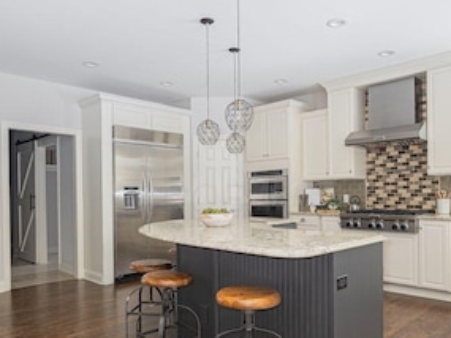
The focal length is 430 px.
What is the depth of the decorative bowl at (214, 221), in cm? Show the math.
Opposite edges: (201, 220), (233, 220)
Actual size ~ 24.1 cm
Size in the image = 233 - 201 = 32 px
Distance = focal length * actual size / size in the image = 430 * 24.1 / 32 = 323.8 cm
